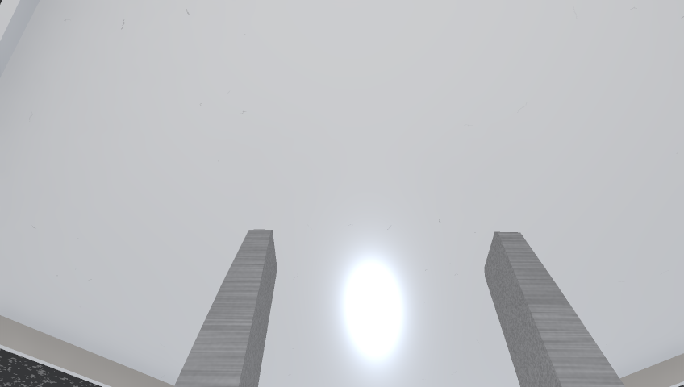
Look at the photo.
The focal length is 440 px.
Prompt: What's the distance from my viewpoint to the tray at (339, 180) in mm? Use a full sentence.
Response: By my estimate, the tray at (339, 180) is 142 millimetres from the camera.

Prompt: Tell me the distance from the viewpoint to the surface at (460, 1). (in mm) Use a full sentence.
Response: The scene depth at the surface at (460, 1) is 108 millimetres.

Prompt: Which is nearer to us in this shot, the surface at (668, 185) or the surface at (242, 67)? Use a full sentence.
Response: Of the two, the surface at (668, 185) and the surface at (242, 67), the one nearest the camera is the surface at (242, 67).

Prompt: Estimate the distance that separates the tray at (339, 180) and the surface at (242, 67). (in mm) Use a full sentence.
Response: A straight line from the tray at (339, 180) to the surface at (242, 67) would be 46 millimetres long.

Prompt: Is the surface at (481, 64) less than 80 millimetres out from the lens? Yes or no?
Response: No.

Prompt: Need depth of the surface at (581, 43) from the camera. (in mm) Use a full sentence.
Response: The surface at (581, 43) lies at roughly 114 millimetres from the camera.

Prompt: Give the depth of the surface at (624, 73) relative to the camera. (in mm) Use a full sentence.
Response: Measured from the camera, the surface at (624, 73) is 120 millimetres away.

